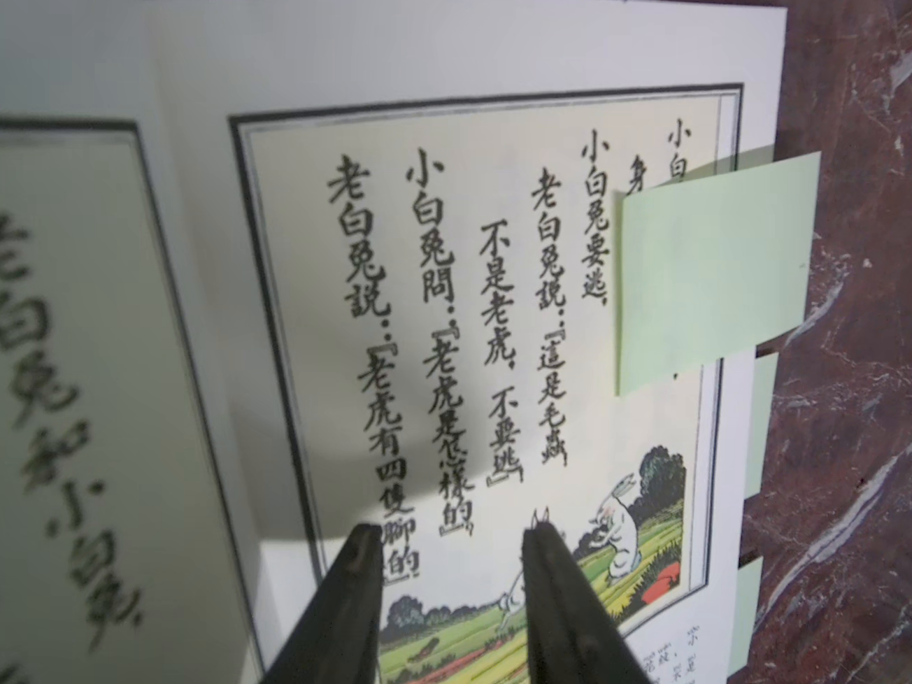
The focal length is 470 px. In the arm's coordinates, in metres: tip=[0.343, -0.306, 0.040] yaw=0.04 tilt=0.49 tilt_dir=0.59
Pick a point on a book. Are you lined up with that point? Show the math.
Book: pixel (203, 281)
Where the gripper would land: (419, 486)
Offset right in the image ≈ -0.040 m
Offset up in the image ≈ 0.051 m
Image right, in the arm's axes = (cos(yaw), sin(yaw)) = (cos(0.04), sin(0.04)) = (0.999, 0.040)
Image up, in the arm's axes = (-sin(yaw), cos(yaw)) = (-0.040, 0.999)
Move = offset right × image right + offset up × image up = -0.040 × (0.999, 0.040) + 0.051 × (-0.040, 0.999) = (-0.042, 0.049) m
Target = tip + move = (0.343, -0.306) + (-0.042, 0.049) = (0.301, -0.257) m
Length of the move = √((-0.042)² + 0.049²) = 0.065 m
Lined up (within 0.02 m)? 0.065 ≥ 0.02, so no
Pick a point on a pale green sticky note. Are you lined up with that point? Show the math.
Pale green sticky note: pixel (715, 237)
Where the gripper would land: (419, 486)
Offset right in the image ≈ 0.089 m
Offset up in the image ≈ 0.050 m
Image right, in the arm's axes = (cos(yaw), sin(yaw)) = (cos(0.04), sin(0.04)) = (0.999, 0.040)
Image up, in the arm's axes = (-sin(yaw), cos(yaw)) = (-0.040, 0.999)
Move = offset right × image right + offset up × image up = 0.089 × (0.999, 0.040) + 0.050 × (-0.040, 0.999) = (0.087, 0.054) m
Target = tip + move = (0.343, -0.306) + (0.087, 0.054) = (0.430, -0.252) m
Length of the move = √(0.087² + 0.054²) = 0.102 m
Lined up (within 0.02 m)? 0.102 ≥ 0.02, so no
